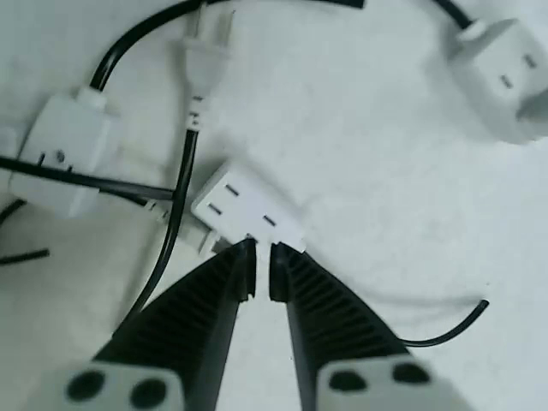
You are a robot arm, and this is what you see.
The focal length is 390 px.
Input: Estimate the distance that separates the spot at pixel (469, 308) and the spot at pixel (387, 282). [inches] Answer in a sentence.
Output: The direct distance between the spot at pixel (469, 308) and the spot at pixel (387, 282) works out to 2.0 in.
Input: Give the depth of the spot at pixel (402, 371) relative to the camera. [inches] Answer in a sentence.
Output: The spot at pixel (402, 371) appears at a camera distance of 3.0 in.
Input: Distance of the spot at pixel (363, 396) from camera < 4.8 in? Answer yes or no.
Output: Yes.
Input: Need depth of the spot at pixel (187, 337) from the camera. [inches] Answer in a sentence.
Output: The spot at pixel (187, 337) has a depth from the camera of 3.5 in.
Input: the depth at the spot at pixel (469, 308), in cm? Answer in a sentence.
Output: From the lens, the spot at pixel (469, 308) is about 21.7 cm away.
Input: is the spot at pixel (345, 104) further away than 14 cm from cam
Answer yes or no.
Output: Yes.
